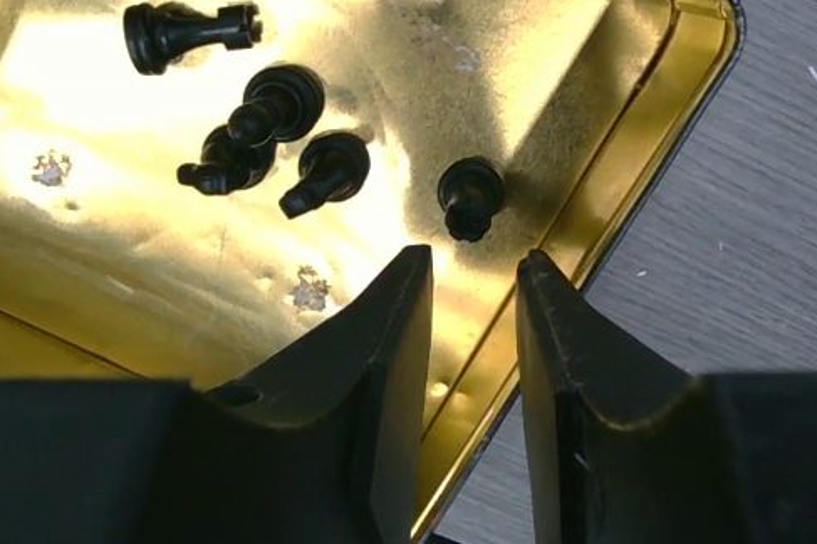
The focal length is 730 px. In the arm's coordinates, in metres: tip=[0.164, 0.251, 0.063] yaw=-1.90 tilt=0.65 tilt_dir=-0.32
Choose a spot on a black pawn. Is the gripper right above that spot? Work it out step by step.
Black pawn: pixel (470, 185)
Going straight down, the gripper lands at: (473, 215)
Gap right in the picture ≈ 0.000 m
Gap up in the picture ≈ 0.007 m
Picture right, in the arm's axes = (cos(yaw), sin(yaw)) = (cos(-1.90), sin(-1.90)) = (-0.323, -0.946)
Picture up, in the arm's axes = (-sin(yaw), cos(yaw)) = (0.946, -0.323)
Move = gap right * picture right + gap up * picture up = 0.000 * (-0.323, -0.946) + 0.007 * (0.946, -0.323) = (0.007, -0.002) m
Target = tip + move = (0.164, 0.251) + (0.007, -0.002) = (0.171, 0.249) m
Length of the move = sqrt(0.007^2 + (-0.002)^2) = 0.007 m
Lined up (within 0.02 m)? 0.007 < 0.02, so yes
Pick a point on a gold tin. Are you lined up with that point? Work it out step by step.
Gold tin: pixel (515, 36)
Going straight down, the gripper lands at: (473, 215)
Gap right in the picture ≈ 0.011 m
Gap up in the picture ≈ 0.045 m
Picture right, in the arm's axes = (cos(yaw), sin(yaw)) = (cos(-1.90), sin(-1.90)) = (-0.323, -0.946)
Picture up, in the arm's axes = (-sin(yaw), cos(yaw)) = (0.946, -0.323)
Move = gap right * picture right + gap up * picture up = 0.011 * (-0.323, -0.946) + 0.045 * (0.946, -0.323) = (0.039, -0.025) m
Target = tip + move = (0.164, 0.251) + (0.039, -0.025) = (0.203, 0.226) m
Length of the move = sqrt(0.039^2 + (-0.025)^2) = 0.046 m
Lined up (within 0.02 m)? 0.046 >= 0.02, so no
